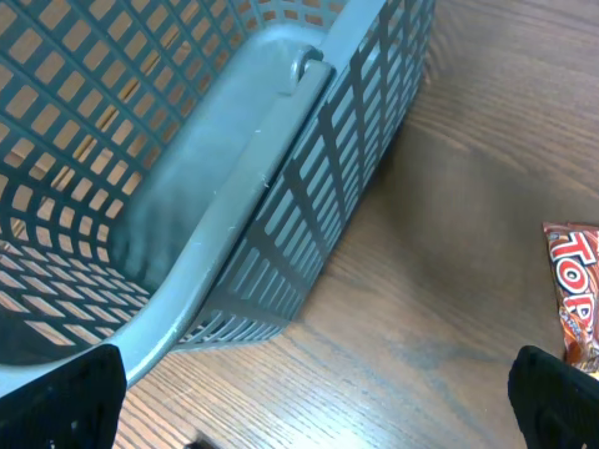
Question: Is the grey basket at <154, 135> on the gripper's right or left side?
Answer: left

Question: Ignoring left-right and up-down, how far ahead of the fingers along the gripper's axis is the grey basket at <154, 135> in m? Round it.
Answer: 0.37

